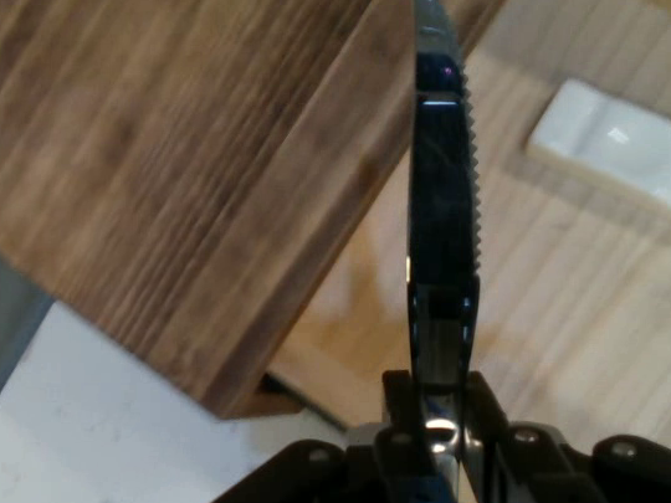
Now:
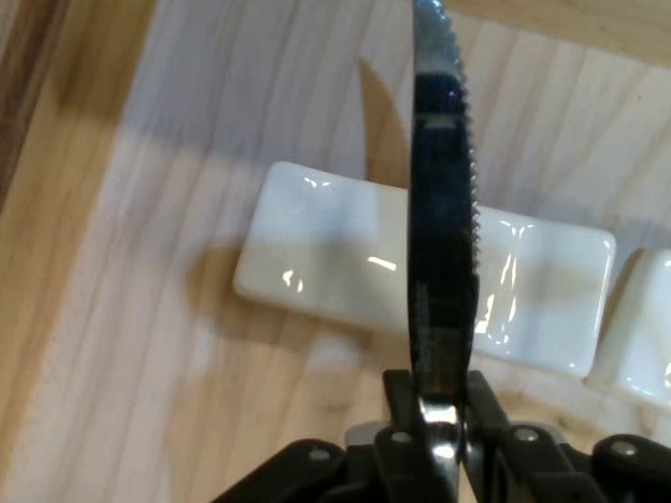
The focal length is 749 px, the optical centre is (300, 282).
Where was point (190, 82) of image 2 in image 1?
[521, 32]
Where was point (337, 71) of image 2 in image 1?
[610, 41]
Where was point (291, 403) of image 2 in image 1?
[535, 218]
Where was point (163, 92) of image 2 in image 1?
[504, 35]
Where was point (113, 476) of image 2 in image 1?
hidden
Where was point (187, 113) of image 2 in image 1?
[515, 49]
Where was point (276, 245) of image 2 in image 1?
[557, 123]
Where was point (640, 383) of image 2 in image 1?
out of view
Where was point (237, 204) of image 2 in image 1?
[532, 104]
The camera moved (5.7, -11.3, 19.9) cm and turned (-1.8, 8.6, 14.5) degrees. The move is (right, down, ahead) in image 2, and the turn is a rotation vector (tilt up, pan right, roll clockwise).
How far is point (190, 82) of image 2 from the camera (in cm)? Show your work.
In image 1: (521, 32)
Lens distortion: small
Corrected for the turn = (521, 32) rotated by (1.8, -8.6, -14.5) degrees = (335, -20)
Parallax in x = 335 - 190 = 145 px
Pixels from centre = 335 - 300 = 35 px
Depth = (focal length * move right - pixels from centre * move ahead) / parallax = (749 * 5.7 - 35 * 19.9) / 145 = (4269.3 - 696.5) / 145 = 3572.8 / 145 = 24.6 cm
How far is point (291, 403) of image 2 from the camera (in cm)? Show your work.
In image 1: (535, 218)
Lens distortion: small
Corrected for the turn = (535, 218) rotated by (1.8, -8.6, -14.5) degrees = (393, 156)
Parallax in y = 156 - 403 = -247 px
Pixels from centre = 156 - 282 = -126 px
Depth = (focal length * move down - pixels from centre * move ahead) / parallax = (749 * (-11.3) - (-126) * 19.9) / (-247) = (-8463.7 - (-2507.4)) / (-247) = -5956.3 / (-247) = 24.1 cm
